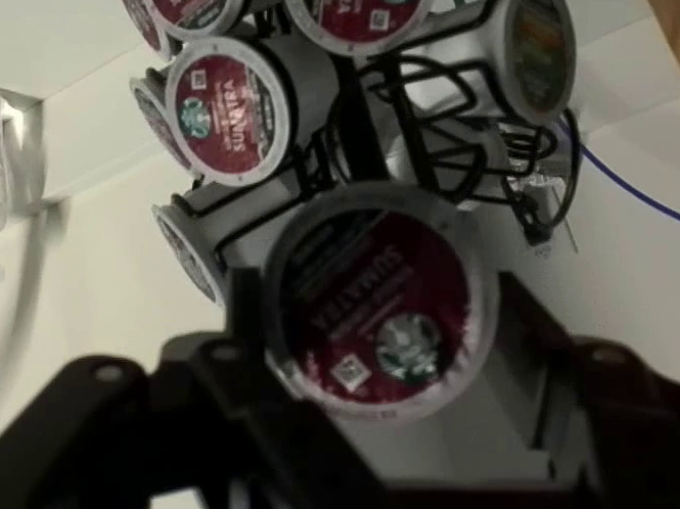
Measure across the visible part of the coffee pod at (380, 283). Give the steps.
True size ≈ 4.9 cm
Edge pixels: (380, 182), (380, 420)
Size in pixels = 420 - 182 = 238 px
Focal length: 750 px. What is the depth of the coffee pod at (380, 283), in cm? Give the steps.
Distance from the camera = focal length · true size / size in pixels = 750 · 4.9 / 238 = 15.4 cm
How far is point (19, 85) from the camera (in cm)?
71.9
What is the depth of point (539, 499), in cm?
9.4
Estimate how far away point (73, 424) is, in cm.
10.4
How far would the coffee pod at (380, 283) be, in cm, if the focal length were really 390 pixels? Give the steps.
Distance from the camera = focal length · true size / size in pixels = 390 · 4.9 / 238 = 8.0 cm
